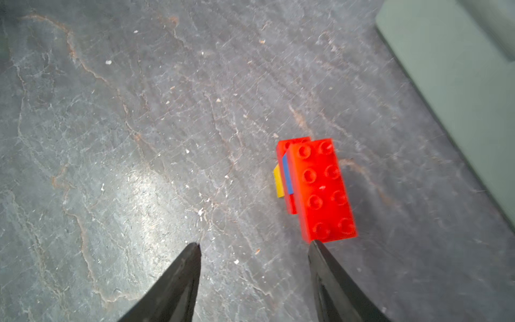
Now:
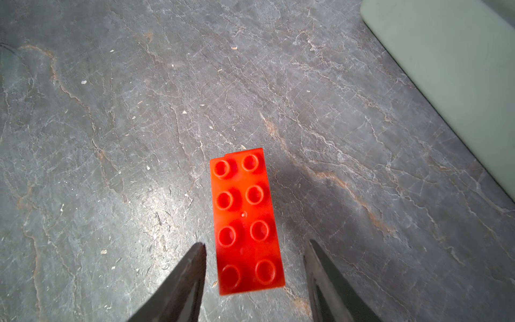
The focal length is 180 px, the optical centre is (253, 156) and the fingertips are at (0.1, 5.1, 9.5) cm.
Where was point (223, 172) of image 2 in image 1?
[306, 155]
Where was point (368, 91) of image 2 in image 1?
[379, 92]
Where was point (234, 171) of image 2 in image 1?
[314, 153]
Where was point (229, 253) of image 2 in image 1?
[318, 214]
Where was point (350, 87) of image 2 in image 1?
[365, 87]
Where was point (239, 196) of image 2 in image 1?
[320, 172]
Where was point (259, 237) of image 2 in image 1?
[340, 202]
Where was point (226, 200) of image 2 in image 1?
[310, 176]
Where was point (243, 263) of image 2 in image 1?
[328, 221]
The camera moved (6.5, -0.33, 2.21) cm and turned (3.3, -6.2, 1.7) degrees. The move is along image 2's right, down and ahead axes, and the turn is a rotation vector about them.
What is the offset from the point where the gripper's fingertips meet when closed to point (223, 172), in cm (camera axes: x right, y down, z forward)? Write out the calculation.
Same point in image 1: (306, 155)
Lens distortion: small
Without the rotation = (306, 155) rotated by (-3.3, 6.2, -1.7) degrees = (328, 164)
Shift in x = 328 - 223 = 105 px
Pixels from centre = 328 - 253 = 75 px
Depth = (focal length * move right - pixels from centre * move ahead) / shift = (180 * 6.5 - 75 * 2.21) / 105 = (1170 - 165.75) / 105 = 1004.25 / 105 = 9.6 cm
Right of the camera = (x - centre x) * depth / focal length = (223 - 253) * 9.6 / 180 = -1.6 cm
Down from the camera = (y - centre y) * depth / focal length = (172 - 156) * 9.6 / 180 = 0.9 cm
From the fingertips = (right, down, depth) - fingertips = (-1.6, 0.9, 9.6) - (0.1, 5.1, 9.5) = (-1.7, -4.2, 0.1) cm
Would closing now pinch that exact spot? no
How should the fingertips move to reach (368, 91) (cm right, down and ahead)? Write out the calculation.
Same point in image 1: (379, 92)
Lens distortion: small
Without the rotation = (379, 92) rotated by (-3.3, 6.2, -1.7) degrees = (405, 94)
Shift in x = 405 - 368 = 37 px
Pixels from centre = 405 - 253 = 152 px
Depth = (focal length * move right - pixels from centre * move ahead) / shift = (180 * 6.5 - 152 * 2.21) / 37 = (1170 - 335.92) / 37 = 834.08 / 37 = 22.5 cm
Right of the camera ~ 14.3 cm
Down from the camera ~ -7.5 cm
From the fingertips = (right, down, depth) - fingertips = (14.3, -7.5, 22.5) - (0.1, 5.1, 9.5) = (14.2, -12.6, 13.0) cm
Would closing now pinch that exact spot? no
